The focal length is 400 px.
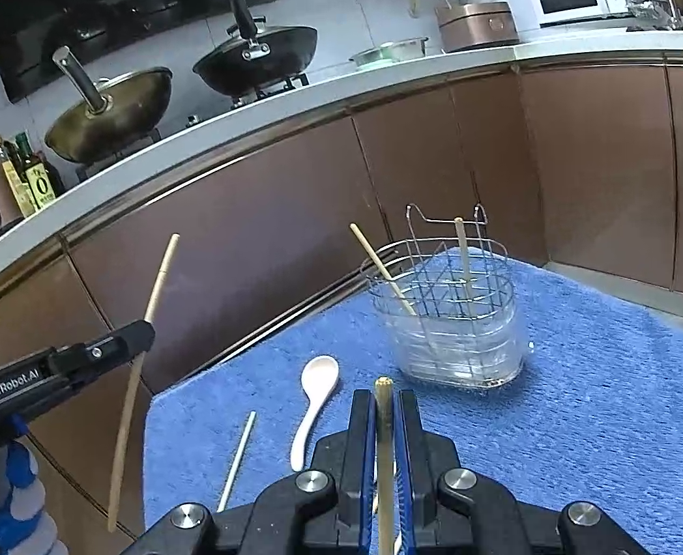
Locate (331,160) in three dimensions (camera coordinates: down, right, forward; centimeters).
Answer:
(-22.4, -2.2, 74.7)

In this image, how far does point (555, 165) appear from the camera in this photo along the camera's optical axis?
1042mm

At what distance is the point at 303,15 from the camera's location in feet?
3.937

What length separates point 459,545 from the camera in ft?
0.195

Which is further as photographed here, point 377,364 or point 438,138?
point 438,138

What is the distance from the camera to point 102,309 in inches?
22.60

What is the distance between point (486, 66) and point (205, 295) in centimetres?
88.6

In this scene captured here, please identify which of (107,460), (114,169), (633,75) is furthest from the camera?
(633,75)

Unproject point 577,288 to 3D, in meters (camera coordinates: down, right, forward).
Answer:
(0.011, 0.304, 0.456)

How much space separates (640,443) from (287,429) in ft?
1.187

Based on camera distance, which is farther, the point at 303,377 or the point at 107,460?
the point at 107,460

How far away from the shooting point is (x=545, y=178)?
1100 millimetres

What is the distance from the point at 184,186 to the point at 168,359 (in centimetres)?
29.6

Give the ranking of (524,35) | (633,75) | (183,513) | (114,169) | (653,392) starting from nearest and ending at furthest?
(183,513), (653,392), (114,169), (633,75), (524,35)

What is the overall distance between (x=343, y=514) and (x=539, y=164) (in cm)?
125.3

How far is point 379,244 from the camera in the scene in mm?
850

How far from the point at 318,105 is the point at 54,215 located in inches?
19.46

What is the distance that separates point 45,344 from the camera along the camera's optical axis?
20.65 inches

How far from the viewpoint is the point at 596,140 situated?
88.3 centimetres

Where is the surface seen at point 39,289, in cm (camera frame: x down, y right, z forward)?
(1.1, -48.7, 50.8)

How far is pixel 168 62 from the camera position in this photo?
1.021 meters

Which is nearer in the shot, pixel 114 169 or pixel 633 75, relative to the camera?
pixel 114 169

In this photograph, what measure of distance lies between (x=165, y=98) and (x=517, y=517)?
0.950 m
